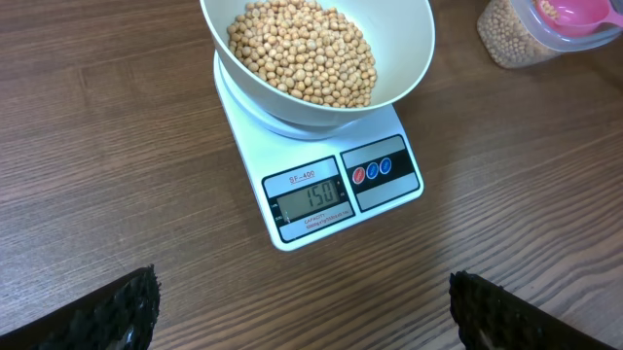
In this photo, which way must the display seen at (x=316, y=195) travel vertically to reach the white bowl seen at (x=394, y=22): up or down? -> up
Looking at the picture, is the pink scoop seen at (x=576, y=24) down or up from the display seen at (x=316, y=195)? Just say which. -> up
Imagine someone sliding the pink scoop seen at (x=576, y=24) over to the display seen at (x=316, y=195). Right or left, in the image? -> left
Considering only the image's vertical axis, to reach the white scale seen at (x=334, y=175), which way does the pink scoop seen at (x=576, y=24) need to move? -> down
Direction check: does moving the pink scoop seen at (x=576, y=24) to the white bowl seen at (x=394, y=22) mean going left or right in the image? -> left
